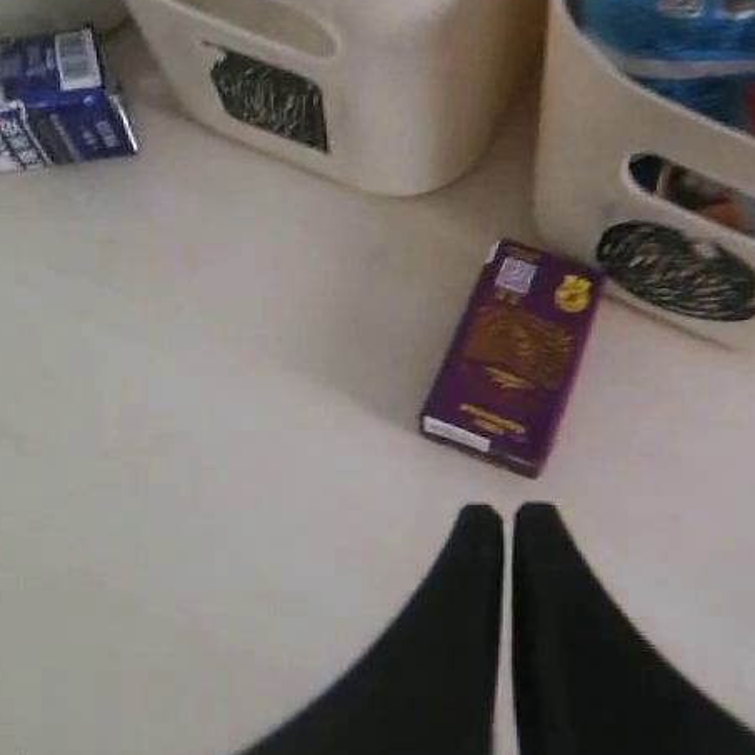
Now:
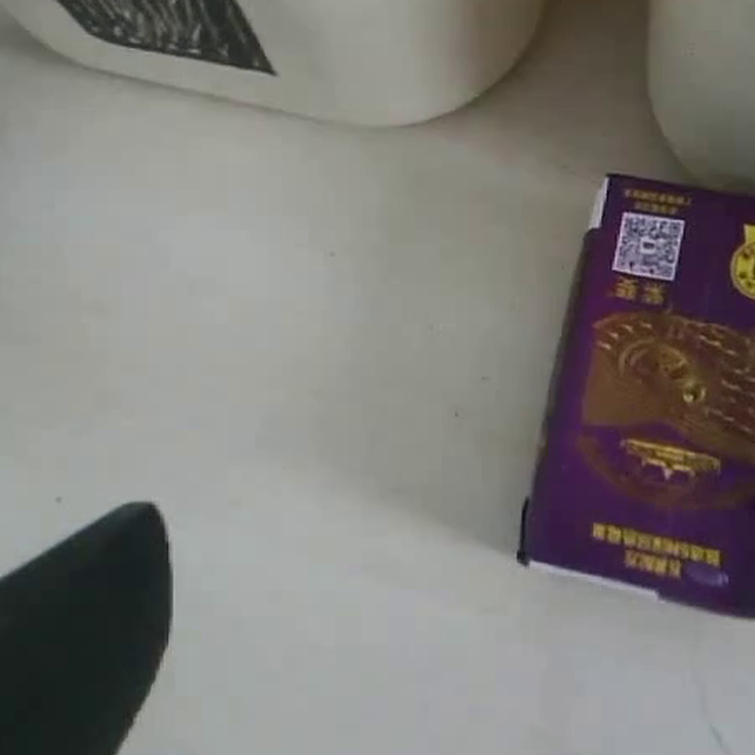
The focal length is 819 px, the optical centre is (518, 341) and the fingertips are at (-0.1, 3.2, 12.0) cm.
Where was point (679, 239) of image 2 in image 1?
[532, 274]
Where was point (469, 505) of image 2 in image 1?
[394, 407]
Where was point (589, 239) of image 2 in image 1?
[485, 267]
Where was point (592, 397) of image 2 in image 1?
[472, 344]
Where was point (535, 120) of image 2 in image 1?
[473, 205]
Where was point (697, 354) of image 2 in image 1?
[531, 332]
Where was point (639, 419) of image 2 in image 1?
[494, 359]
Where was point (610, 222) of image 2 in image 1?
[498, 260]
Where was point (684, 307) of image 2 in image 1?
[528, 308]
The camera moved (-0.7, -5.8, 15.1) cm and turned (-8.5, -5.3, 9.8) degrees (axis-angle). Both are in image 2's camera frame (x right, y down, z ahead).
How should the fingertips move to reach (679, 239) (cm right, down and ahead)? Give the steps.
Same point in image 1: (532, 274)
Lens distortion: small
With the camera's turn undone = (532, 274) rotated by (8.5, 5.3, -9.8) degrees = (587, 141)
Parallax in y = 141 - 239 = -98 px
Pixels from centre = 141 - 341 = -200 px
Depth = (focal length * move down - pixels from centre * move ahead) / parallax = (819 * (-5.8) - (-200) * 15.1) / (-98) = (-4750.2 - (-3020)) / (-98) = -1730.2 / (-98) = 17.7 cm
Right of the camera = (x - centre x) * depth / focal length = (679 - 518) * 17.7 / 819 = 3.5 cm
Down from the camera = (y - centre y) * depth / focal length = (239 - 341) * 17.7 / 819 = -2.2 cm
From the fingertips = (right, down, depth) - fingertips = (3.5, -2.2, 17.7) - (-0.1, 3.2, 12.0) = (3.6, -5.4, 5.7) cm
If I closed now, would that point be between the fingertips? no
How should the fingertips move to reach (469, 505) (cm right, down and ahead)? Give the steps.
Same point in image 1: (394, 407)
Lens distortion: small
With the camera's turn undone = (394, 407) rotated by (8.5, 5.3, -9.8) degrees = (473, 299)
Parallax in y = 299 - 505 = -206 px
Pixels from centre = 299 - 341 = -42 px
Depth = (focal length * move down - pixels from centre * move ahead) / parallax = (819 * (-5.8) - (-42) * 15.1) / (-206) = (-4750.2 - (-634.2)) / (-206) = -4116 / (-206) = 20.0 cm
Right of the camera = (x - centre x) * depth / focal length = (469 - 518) * 20.0 / 819 = -1.2 cm
Down from the camera = (y - centre y) * depth / focal length = (505 - 341) * 20.0 / 819 = 4.0 cm
From the fingertips = (right, down, depth) - fingertips = (-1.2, 4.0, 20.0) - (-0.1, 3.2, 12.0) = (-1.1, 0.8, 8.0) cm
If I closed now, would that point be between the fingertips? no
